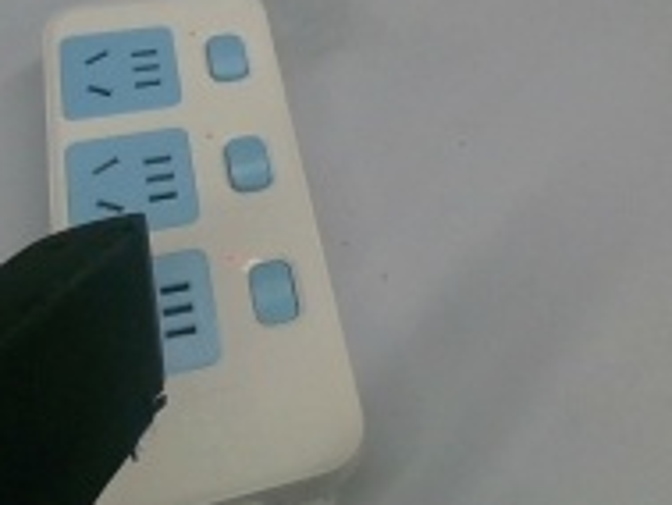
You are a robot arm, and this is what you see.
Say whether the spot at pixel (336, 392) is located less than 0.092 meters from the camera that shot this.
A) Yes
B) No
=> B
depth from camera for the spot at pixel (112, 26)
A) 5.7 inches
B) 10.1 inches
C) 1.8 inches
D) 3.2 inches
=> B
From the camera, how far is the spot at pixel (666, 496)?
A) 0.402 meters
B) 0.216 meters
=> B
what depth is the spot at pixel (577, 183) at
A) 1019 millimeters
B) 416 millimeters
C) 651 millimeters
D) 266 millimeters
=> D
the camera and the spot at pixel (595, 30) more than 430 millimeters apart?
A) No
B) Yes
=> A
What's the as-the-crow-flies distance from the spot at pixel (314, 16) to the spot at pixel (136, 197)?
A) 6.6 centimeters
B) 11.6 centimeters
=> B
